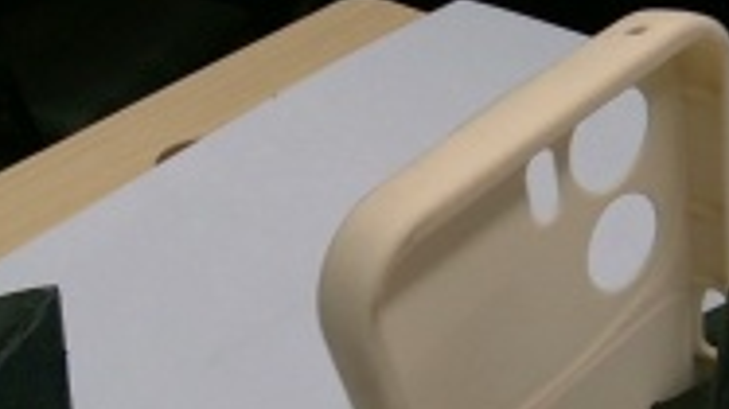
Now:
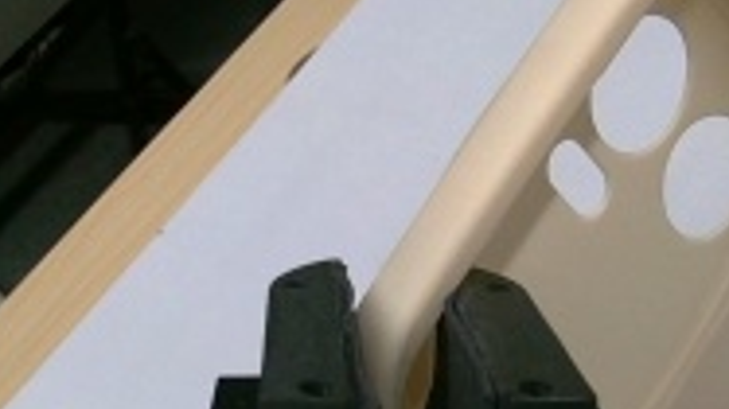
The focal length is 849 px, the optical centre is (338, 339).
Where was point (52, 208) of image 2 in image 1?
out of view
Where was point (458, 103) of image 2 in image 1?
[318, 235]
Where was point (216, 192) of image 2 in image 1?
[58, 245]
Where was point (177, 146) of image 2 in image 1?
[24, 186]
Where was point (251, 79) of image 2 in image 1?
[119, 148]
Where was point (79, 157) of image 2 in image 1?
out of view
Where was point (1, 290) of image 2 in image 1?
out of view
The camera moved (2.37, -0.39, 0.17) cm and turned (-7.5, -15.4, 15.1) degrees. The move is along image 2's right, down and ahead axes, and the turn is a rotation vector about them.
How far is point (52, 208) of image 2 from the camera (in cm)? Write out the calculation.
Match in image 1: out of view, so can't triangulate
Depth by eye ≈ 169.4 cm
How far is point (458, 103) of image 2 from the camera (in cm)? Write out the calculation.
Match in image 1: (318, 235)
Lens distortion: small
With the camera's turn undone = (318, 235) rotated by (7.5, 15.4, -15.1) degrees = (507, 94)
Disparity in x = 507 - 458 = 49 px
Pixels from centre = 507 - 338 = 169 px
Depth = (focal length * move right - pixels from centre * move ahead) / disparity = (849 * 2.37 - 169 * 0.17) / 49 = (2012.13 - 28.73) / 49 = 1983.4 / 49 = 40.5 cm
